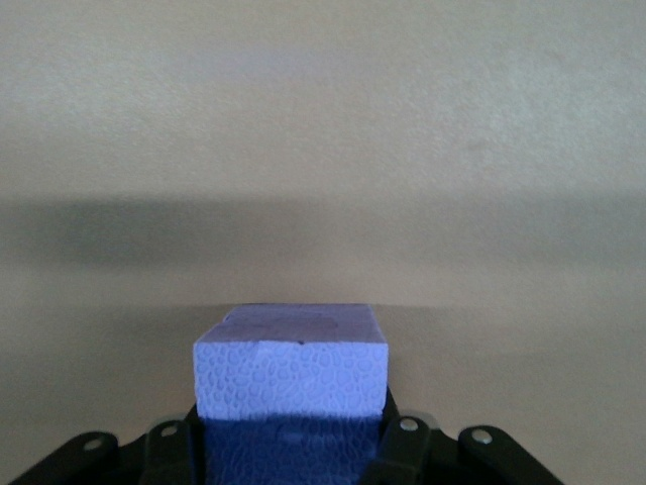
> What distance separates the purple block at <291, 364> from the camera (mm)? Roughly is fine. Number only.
111
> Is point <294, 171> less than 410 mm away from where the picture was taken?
Yes.
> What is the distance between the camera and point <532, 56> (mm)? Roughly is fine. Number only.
152
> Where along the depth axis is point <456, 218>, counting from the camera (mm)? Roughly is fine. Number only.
164
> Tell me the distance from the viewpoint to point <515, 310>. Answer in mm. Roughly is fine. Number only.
170
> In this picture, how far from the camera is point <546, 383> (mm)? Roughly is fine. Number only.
175
